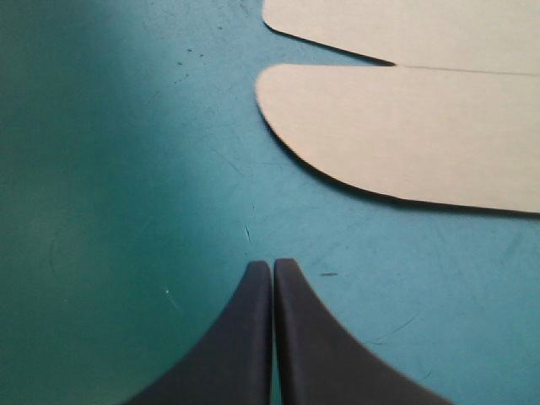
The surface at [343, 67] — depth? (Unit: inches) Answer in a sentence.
From the viewpoint of this photo, the surface at [343, 67] is 11 in away.

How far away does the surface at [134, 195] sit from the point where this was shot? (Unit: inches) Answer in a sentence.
The estimated depth of the surface at [134, 195] from the camera is 9 in.

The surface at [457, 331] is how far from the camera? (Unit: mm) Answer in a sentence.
The z-distance from the camera to the surface at [457, 331] is 197 mm.

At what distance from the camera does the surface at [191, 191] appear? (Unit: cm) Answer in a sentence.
From where the picture was taken, the surface at [191, 191] is about 24 cm away.

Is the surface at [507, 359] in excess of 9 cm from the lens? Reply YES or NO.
YES

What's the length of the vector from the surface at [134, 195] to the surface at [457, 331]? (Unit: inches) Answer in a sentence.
From the surface at [134, 195] to the surface at [457, 331] it is 7 in.

